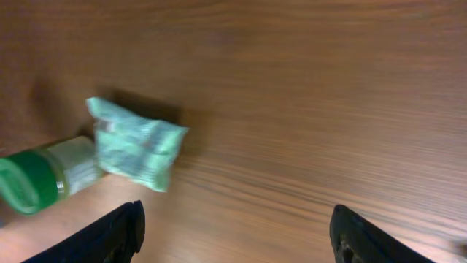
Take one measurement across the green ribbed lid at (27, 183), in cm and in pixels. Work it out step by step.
True span: about 6.3 cm
Edge pixels: (18, 153), (36, 212)
Span in the image = sqrt((36 - 18)^2 + (212 - 153)^2) = 62 px
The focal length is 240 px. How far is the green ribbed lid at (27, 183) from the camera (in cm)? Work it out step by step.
Depth = focal length * true span / span in the image = 240 * 6.3 / 62 = 24.4 cm
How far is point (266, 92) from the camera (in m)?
0.200
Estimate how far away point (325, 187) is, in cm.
20.4
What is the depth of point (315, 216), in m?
0.215
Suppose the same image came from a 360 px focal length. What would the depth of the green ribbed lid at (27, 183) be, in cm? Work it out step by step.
Depth = focal length * true span / span in the image = 360 * 6.3 / 62 = 36.6 cm
